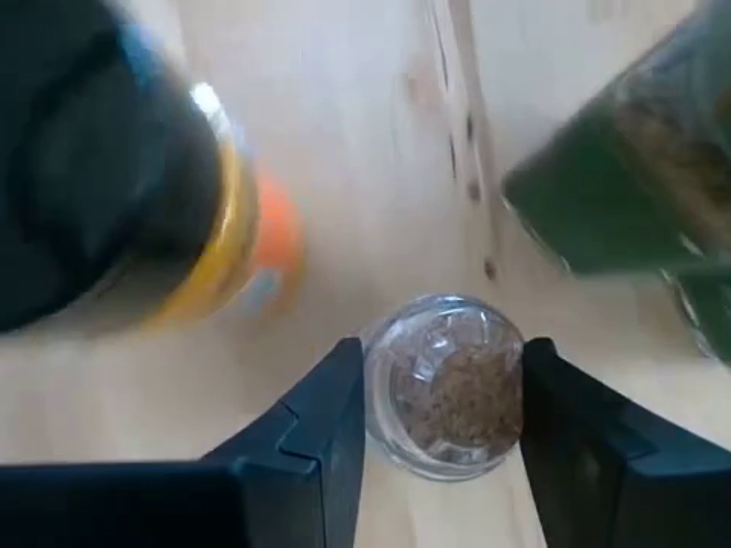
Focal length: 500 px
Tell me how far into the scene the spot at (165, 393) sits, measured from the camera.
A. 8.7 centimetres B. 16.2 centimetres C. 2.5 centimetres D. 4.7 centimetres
B. 16.2 centimetres
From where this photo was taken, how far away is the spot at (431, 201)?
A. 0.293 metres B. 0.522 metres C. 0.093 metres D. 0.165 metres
D. 0.165 metres
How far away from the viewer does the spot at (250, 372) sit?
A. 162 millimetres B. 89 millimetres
A. 162 millimetres
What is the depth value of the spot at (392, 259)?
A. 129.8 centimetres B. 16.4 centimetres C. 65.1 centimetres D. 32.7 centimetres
B. 16.4 centimetres
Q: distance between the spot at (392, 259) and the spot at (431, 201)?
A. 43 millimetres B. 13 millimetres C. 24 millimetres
C. 24 millimetres
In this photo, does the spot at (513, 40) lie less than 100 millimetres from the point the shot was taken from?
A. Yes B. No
B. No
